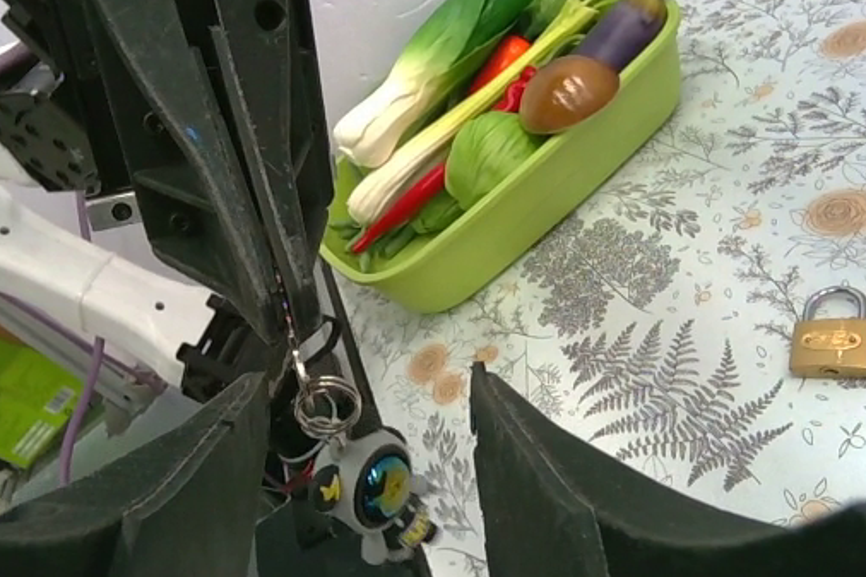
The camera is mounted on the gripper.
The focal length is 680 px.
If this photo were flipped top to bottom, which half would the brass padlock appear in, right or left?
right
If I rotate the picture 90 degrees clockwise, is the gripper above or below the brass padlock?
above
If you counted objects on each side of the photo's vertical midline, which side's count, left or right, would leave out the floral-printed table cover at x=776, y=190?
left
